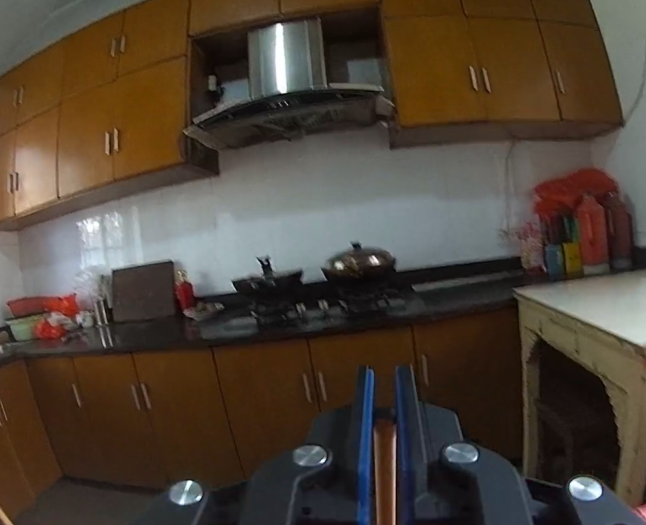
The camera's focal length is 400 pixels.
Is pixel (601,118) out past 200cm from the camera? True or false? false
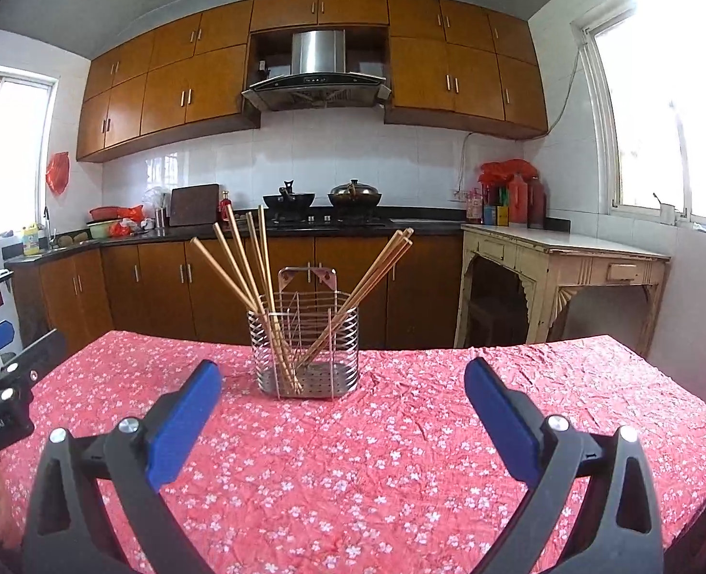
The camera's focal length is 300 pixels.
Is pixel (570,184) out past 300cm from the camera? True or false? false
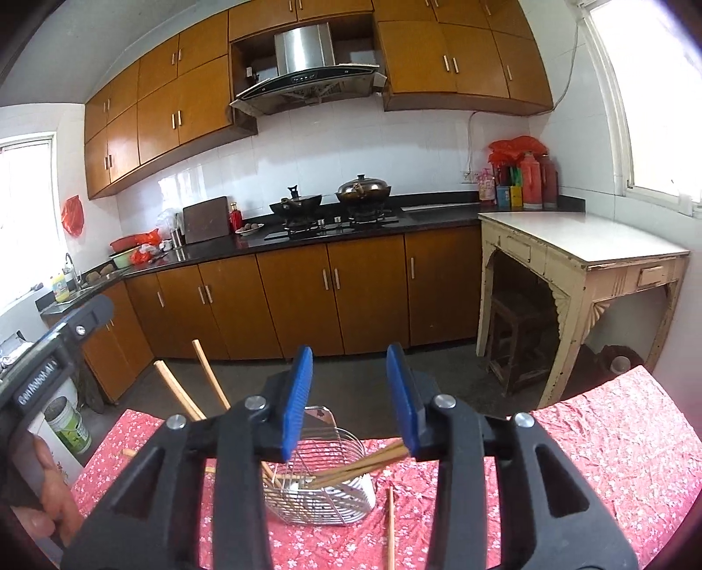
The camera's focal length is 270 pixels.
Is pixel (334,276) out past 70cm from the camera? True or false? true
